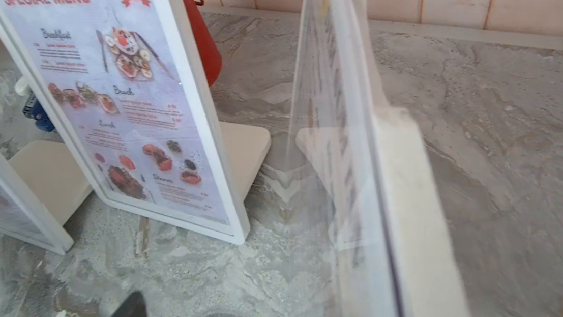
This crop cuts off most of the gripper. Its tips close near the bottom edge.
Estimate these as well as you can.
Input: Up or down from the gripper's aim in the wrist cam: how far to the menu holder @ x=87, y=14?
Output: Up 4.9cm
Input: Distance from the jaw tips to the menu holder @ x=87, y=14 along the approach axis?
Output: 13.7cm
Input: If the gripper were to line up with the menu holder @ x=87, y=14, would it shift left or right?
Output: Left
